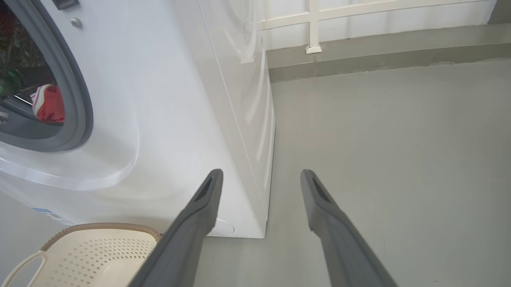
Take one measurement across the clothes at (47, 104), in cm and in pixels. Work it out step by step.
True size ≈ 6.2 cm
Endpoints: (45, 85), (50, 122)
Size in the image = √((50 - 45)² + (122 - 85)²) = 37 px
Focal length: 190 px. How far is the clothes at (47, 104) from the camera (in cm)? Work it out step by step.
Depth = focal length × true size / size in the image = 190 × 6.2 / 37 = 31.8 cm
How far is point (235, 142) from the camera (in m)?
0.24
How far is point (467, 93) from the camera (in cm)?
63.9
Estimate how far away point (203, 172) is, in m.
0.25
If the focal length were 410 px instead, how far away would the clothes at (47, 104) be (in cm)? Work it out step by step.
Depth = focal length × true size / size in the image = 410 × 6.2 / 37 = 68.7 cm
